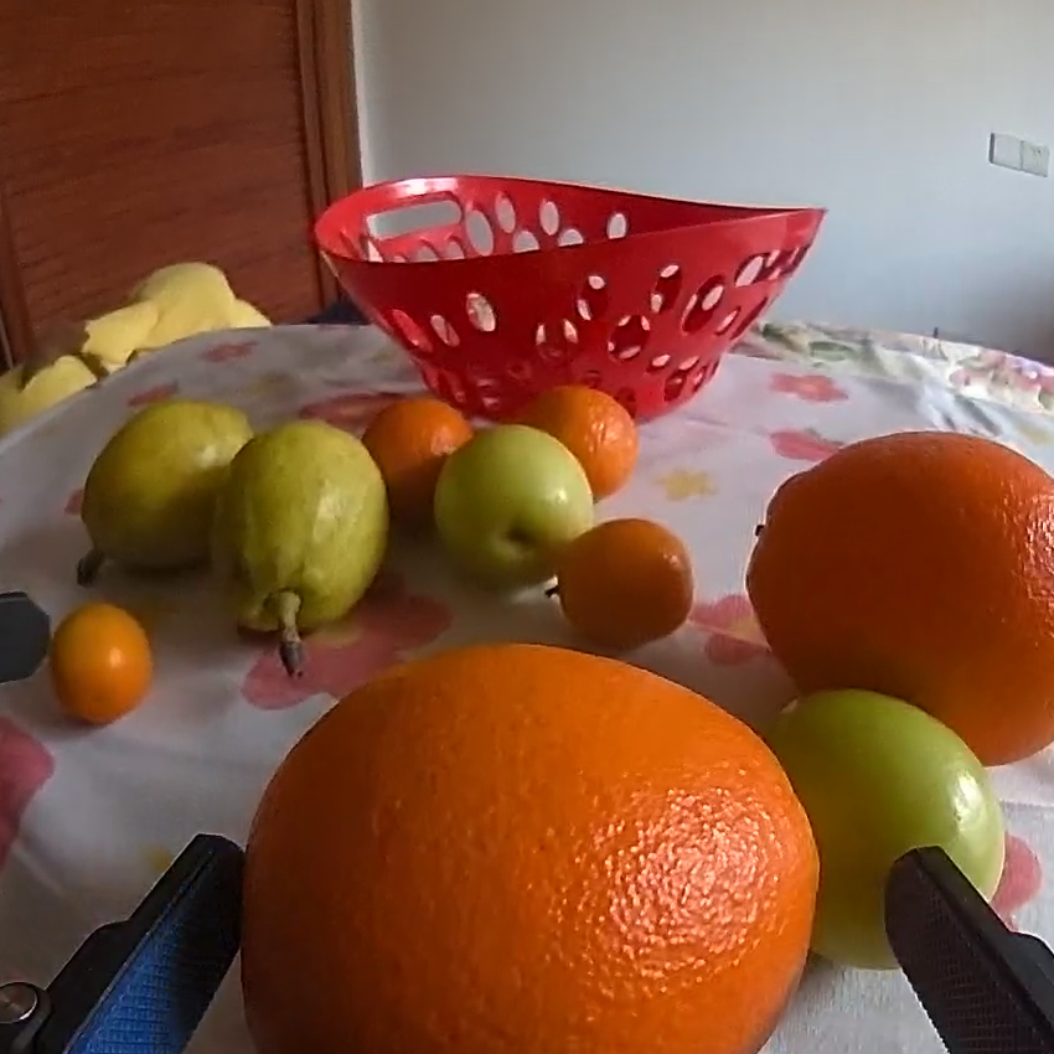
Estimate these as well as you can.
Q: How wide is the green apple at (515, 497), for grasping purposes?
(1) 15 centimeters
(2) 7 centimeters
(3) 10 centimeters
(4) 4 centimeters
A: (4)
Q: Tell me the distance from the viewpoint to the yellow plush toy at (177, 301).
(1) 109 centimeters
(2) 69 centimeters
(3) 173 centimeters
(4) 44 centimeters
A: (2)
